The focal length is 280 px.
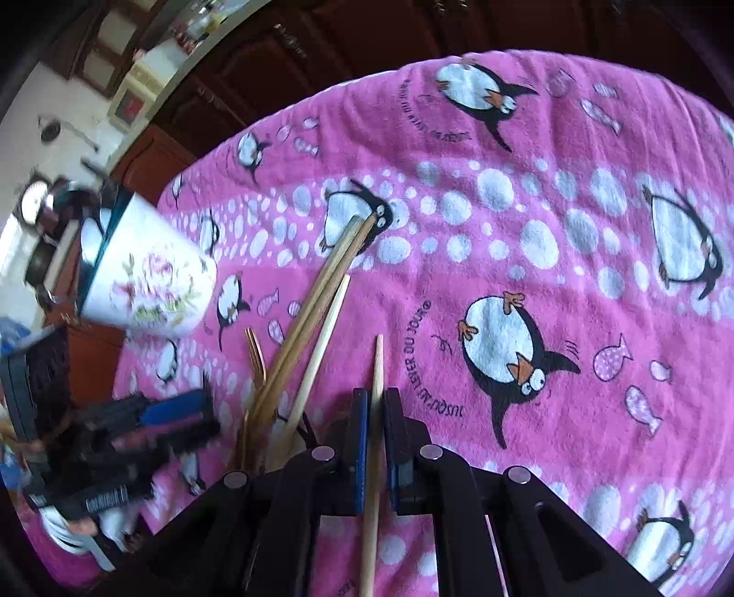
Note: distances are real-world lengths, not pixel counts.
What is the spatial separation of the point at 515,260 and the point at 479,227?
0.025 metres

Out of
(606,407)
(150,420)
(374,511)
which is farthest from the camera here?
(150,420)

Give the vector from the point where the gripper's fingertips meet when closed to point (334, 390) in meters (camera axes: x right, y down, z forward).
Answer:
(-0.019, -0.005, 0.006)

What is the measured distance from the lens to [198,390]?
0.609ft

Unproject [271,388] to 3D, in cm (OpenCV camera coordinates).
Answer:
(-5.5, 3.5, 15.1)

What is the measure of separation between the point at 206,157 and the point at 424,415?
0.350 meters

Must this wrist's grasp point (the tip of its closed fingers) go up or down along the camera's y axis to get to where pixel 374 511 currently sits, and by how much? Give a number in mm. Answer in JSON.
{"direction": "down", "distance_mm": 43}

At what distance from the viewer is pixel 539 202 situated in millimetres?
109

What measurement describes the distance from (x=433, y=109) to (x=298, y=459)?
175mm

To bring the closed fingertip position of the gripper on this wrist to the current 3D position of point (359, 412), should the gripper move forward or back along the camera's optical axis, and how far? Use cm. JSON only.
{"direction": "back", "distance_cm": 2.6}

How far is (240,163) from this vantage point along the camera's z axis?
212mm

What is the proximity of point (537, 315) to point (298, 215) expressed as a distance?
16.7 centimetres

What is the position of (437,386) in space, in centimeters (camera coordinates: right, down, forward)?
(2.8, 2.5, 11.5)

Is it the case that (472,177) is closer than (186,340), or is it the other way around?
(472,177)

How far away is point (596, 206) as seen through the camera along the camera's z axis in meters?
0.092

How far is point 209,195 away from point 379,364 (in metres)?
0.276

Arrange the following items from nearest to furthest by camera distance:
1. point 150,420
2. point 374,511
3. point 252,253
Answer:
point 374,511, point 150,420, point 252,253

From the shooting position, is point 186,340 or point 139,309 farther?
point 186,340

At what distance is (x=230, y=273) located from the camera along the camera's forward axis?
0.710 ft

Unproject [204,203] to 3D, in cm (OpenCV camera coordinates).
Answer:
(-19.1, -14.1, 26.4)

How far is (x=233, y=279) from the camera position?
21.0 cm

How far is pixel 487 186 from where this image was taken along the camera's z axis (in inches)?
4.81

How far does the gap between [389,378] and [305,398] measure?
0.047 m

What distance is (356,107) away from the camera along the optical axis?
5.59 inches

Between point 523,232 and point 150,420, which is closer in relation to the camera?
point 523,232

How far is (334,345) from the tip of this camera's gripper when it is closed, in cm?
3.6

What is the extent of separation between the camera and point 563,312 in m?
0.097
